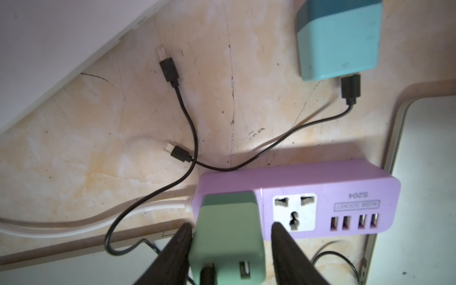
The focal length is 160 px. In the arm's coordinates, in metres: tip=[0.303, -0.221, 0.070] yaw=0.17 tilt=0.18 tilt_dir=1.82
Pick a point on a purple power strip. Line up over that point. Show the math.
Purple power strip: at (320, 180)
Where the gripper would land: (229, 231)
Offset right in the picture ≈ 0.069 m
Offset up in the picture ≈ 0.013 m
Picture right, in the arm's axes = (cos(yaw), sin(yaw)) = (cos(0.17), sin(0.17)) = (0.986, 0.169)
Picture up, in the arm's axes = (-sin(yaw), cos(yaw)) = (-0.169, 0.986)
Move = offset right × picture right + offset up × picture up = 0.069 × (0.986, 0.169) + 0.013 × (-0.169, 0.986) = (0.066, 0.024) m
Goal = tip + move = (0.303, -0.221) + (0.066, 0.024) = (0.369, -0.197) m
Length of the move = √(0.066² + 0.024²) = 0.070 m
Lined up before the move (within 0.02 m)? 0.070 ≥ 0.02, so no
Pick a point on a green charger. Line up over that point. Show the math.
Green charger: at (226, 249)
Where the gripper would land: (229, 231)
Offset right in the picture ≈ 0.000 m
Offset up in the picture ≈ 0.003 m
Picture right, in the arm's axes = (cos(yaw), sin(yaw)) = (cos(0.17), sin(0.17)) = (0.986, 0.169)
Picture up, in the arm's axes = (-sin(yaw), cos(yaw)) = (-0.169, 0.986)
Move = offset right × picture right + offset up × picture up = 0.000 × (0.986, 0.169) + 0.003 × (-0.169, 0.986) = (-0.001, 0.003) m
Goal = tip + move = (0.303, -0.221) + (-0.001, 0.003) = (0.302, -0.218) m
Length of the move = √((-0.001)² + 0.003²) = 0.003 m
Lined up before the move (within 0.02 m)? 0.003 < 0.02, so yes
